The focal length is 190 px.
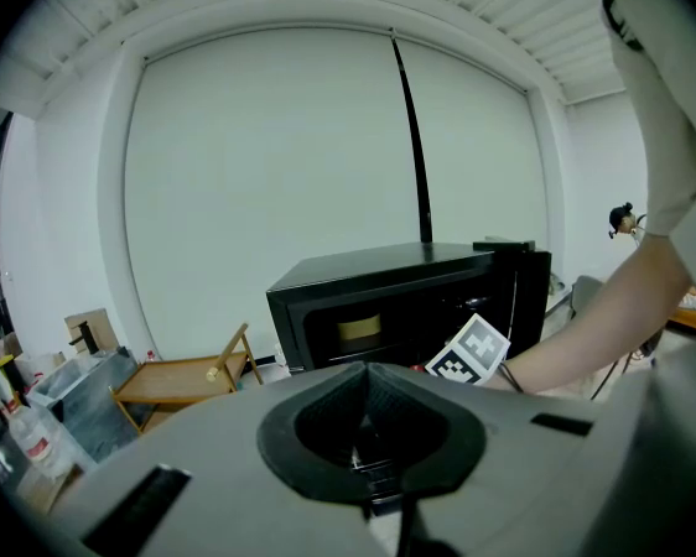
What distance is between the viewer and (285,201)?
89.5cm

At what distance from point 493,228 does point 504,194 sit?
34.6 centimetres

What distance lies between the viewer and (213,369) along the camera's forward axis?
48.0cm

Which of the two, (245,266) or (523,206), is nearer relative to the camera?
(245,266)

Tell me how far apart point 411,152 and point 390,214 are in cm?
43.8

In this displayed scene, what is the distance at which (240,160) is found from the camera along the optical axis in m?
0.799

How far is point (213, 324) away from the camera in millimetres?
923

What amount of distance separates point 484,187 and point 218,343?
2.093 meters

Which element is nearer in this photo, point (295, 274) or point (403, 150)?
point (295, 274)

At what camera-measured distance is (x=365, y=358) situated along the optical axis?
14.12 inches

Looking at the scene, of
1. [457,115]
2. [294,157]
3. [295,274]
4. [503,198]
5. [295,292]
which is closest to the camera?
[295,292]

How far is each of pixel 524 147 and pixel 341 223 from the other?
6.757ft

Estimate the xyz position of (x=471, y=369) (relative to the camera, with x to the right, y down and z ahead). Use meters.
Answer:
(0.149, 0.115, 0.191)

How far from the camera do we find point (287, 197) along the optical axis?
0.894 meters

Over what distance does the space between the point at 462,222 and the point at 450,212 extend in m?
0.135

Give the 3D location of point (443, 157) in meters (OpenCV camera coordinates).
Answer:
(0.633, -0.815, 1.020)

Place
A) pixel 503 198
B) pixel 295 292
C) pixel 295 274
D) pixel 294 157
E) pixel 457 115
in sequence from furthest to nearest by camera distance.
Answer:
pixel 503 198, pixel 457 115, pixel 294 157, pixel 295 274, pixel 295 292

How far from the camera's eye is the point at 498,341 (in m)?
0.200

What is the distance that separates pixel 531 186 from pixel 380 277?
2.273m

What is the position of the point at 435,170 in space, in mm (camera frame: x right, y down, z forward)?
(557, -707, 1026)

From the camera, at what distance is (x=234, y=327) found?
95.4cm

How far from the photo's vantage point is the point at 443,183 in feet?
3.474

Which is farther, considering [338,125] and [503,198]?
[503,198]
